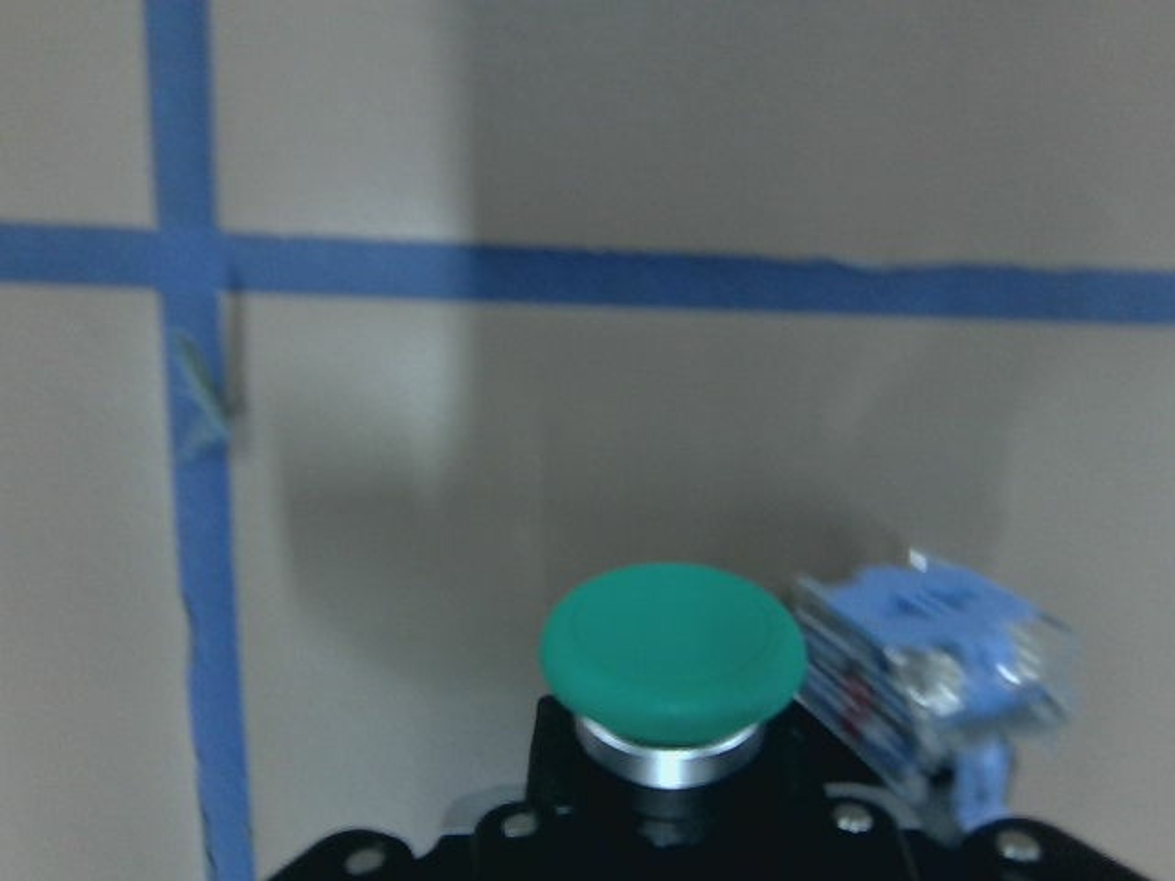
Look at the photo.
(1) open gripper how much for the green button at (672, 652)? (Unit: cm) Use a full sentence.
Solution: The green button at (672, 652) measures 4.0 centimeters across.
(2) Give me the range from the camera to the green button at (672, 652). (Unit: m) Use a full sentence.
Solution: The green button at (672, 652) has a depth from the camera of 0.126 meters.
